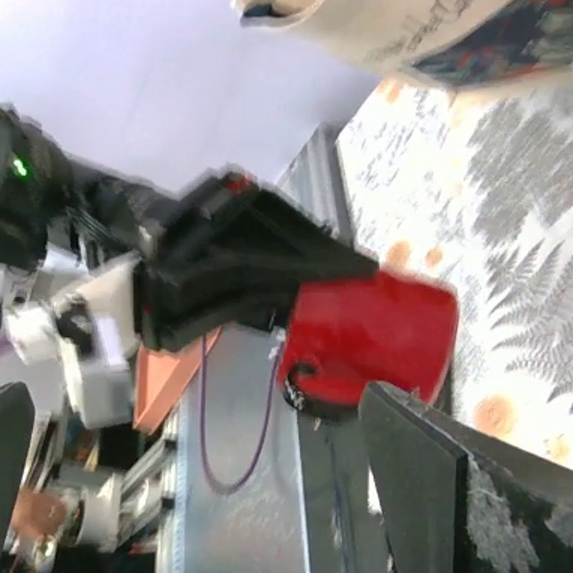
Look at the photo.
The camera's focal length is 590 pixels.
the mug offset from the fingertips along pointing direction:
0.116 meters
the mug lateral position vs fingertips:
Right by 0.097 meters
